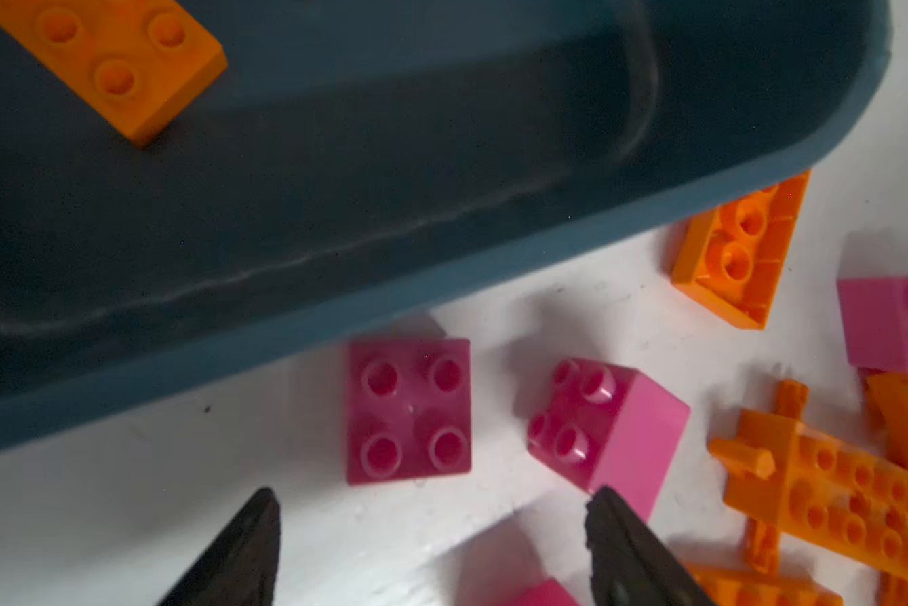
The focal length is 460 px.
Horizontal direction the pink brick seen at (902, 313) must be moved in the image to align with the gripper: left.
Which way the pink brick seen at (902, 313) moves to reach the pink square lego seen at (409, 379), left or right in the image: left.
